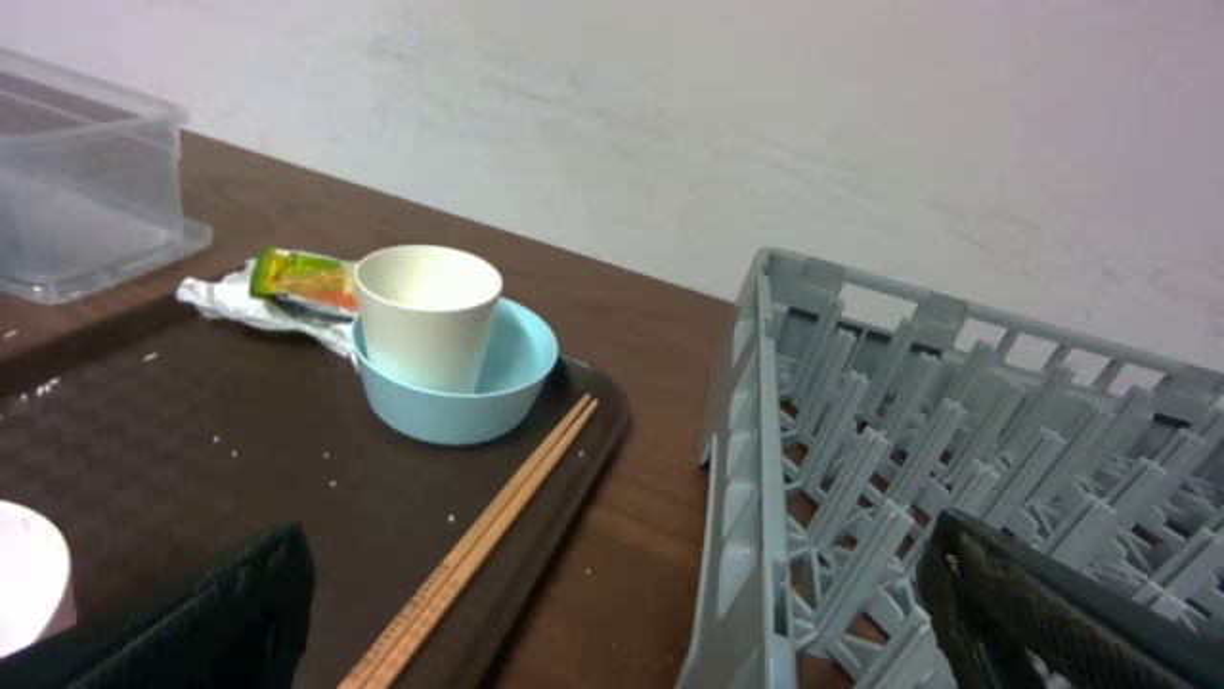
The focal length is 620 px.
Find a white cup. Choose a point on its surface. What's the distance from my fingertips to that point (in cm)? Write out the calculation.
Where the fingertips would meet: pixel (605, 569), depth ≈ 9.5 cm
White cup: pixel (427, 286), depth ≈ 34.9 cm
Ahead = object depth - fingertip depth = 34.9 - 9.5 = 25.4 cm
Right of the fingertips ≈ -10.0 cm
Down from the fingertips ≈ -6.6 cm
Distance = sqrt(ahead^2 + right^2 + down^2) = sqrt(25.4^2 + (-10.0)^2 + (-6.6)^2) = 28.1 cm
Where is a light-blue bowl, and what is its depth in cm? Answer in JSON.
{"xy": [440, 418], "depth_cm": 32.9}
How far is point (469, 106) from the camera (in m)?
0.61
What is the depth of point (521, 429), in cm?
37.7
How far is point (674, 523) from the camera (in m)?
0.34
